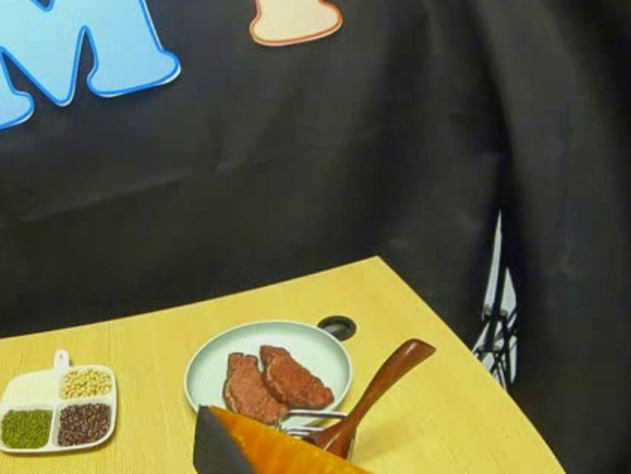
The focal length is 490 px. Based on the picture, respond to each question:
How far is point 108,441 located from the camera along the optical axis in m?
0.469

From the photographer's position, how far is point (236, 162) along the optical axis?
2.517 feet

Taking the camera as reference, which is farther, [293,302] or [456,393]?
[293,302]

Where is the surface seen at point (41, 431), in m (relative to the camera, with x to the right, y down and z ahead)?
(-0.290, 0.267, 0.455)

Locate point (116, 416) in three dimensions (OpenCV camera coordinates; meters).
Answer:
(-0.212, 0.242, 0.497)

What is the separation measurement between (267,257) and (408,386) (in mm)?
392

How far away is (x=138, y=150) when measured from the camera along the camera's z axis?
2.247 feet

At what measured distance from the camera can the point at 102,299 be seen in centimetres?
74.8

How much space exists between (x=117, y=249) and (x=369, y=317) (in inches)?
16.37

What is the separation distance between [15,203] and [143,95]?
27.5cm

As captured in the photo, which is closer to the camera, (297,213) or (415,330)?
(415,330)

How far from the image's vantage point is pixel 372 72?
0.826 metres

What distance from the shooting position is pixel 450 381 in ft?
1.903

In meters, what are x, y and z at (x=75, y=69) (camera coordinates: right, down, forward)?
(-0.326, -0.281, 0.597)

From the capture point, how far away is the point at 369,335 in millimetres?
666

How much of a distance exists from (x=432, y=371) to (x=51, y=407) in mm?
484

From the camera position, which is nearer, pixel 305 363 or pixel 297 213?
pixel 305 363

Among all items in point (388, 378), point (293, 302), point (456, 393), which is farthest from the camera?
point (293, 302)

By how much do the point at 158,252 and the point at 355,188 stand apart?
1.253 feet

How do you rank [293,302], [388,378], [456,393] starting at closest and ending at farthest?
1. [388,378]
2. [456,393]
3. [293,302]

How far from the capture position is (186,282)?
2.649ft

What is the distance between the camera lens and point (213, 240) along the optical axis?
80.0 centimetres

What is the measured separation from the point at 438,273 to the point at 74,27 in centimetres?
82.5
